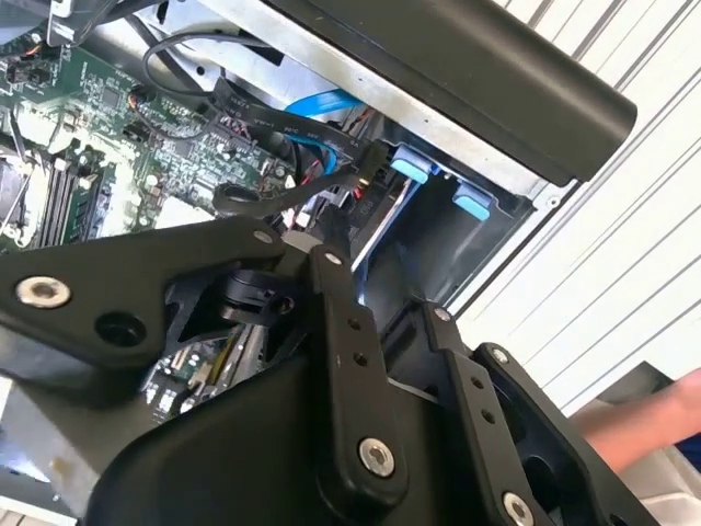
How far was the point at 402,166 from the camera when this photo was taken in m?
0.179

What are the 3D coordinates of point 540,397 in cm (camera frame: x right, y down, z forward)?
(4.8, 3.4, 10.8)

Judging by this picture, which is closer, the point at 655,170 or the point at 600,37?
the point at 600,37

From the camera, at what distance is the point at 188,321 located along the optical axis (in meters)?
0.103

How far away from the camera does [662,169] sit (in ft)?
1.048

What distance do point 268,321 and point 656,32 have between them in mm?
315

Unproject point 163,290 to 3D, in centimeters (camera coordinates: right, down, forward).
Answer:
(-3.4, 0.6, 8.0)

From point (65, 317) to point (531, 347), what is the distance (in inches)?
16.82

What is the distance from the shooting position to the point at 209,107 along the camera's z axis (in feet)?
1.031

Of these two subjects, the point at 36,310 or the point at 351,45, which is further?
the point at 351,45

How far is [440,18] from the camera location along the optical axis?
0.474 ft

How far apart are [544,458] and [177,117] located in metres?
0.317

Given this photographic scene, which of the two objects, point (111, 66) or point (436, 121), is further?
point (111, 66)

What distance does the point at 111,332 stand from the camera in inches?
2.75

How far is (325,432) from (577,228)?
0.345 m

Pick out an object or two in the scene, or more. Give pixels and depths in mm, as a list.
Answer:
- blue clips (408, 168): 179 mm

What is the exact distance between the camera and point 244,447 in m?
0.066

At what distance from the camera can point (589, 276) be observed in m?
0.374
